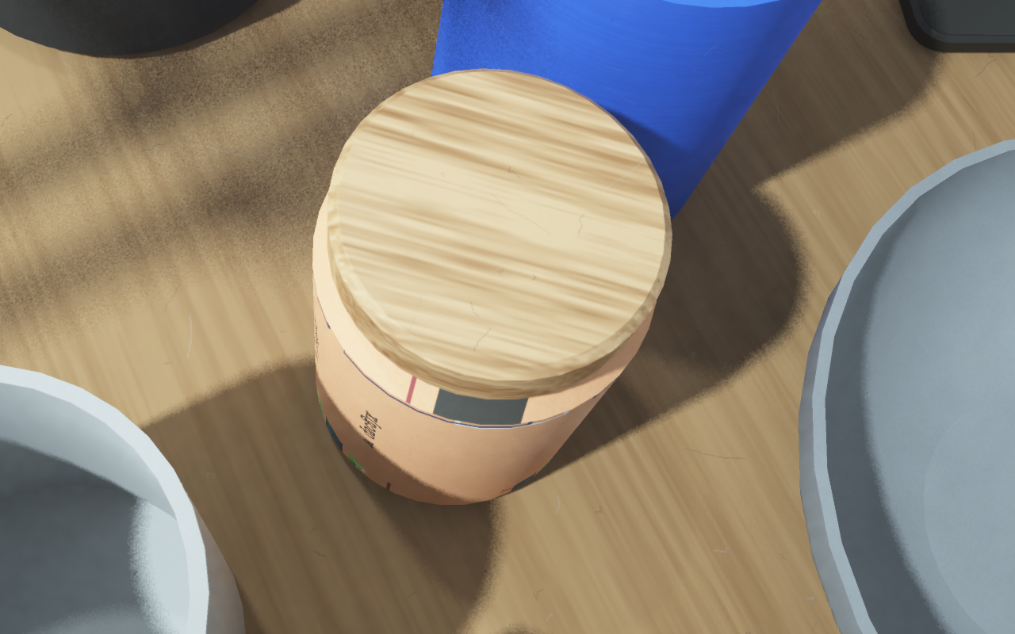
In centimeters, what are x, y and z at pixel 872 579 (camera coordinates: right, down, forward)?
(9.4, 6.7, 26.4)

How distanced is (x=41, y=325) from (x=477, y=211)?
0.142 metres

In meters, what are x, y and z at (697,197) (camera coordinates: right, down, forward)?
(0.058, -0.036, 0.313)

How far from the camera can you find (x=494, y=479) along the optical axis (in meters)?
0.239

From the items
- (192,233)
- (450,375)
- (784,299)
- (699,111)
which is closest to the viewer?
(450,375)

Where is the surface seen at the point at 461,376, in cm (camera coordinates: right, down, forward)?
(-0.8, 1.0, 17.8)

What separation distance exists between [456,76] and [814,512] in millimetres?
121

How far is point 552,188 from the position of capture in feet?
0.626

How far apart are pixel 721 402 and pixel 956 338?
0.239 ft

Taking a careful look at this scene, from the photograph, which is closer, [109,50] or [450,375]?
[450,375]

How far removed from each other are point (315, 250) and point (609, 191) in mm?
58

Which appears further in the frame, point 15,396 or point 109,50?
point 109,50

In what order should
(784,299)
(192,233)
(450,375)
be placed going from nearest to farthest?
1. (450,375)
2. (192,233)
3. (784,299)

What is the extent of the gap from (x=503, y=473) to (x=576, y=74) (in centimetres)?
9.0

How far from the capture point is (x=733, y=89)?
23.0cm

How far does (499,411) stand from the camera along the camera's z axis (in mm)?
192

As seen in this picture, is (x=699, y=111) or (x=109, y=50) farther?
(x=109, y=50)

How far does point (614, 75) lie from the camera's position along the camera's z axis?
218mm

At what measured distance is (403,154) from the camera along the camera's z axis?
188 millimetres

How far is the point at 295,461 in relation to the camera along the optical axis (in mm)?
264

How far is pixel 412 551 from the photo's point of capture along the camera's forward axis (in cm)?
26.0

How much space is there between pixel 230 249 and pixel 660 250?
0.458 feet

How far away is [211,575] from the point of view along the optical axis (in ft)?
0.580
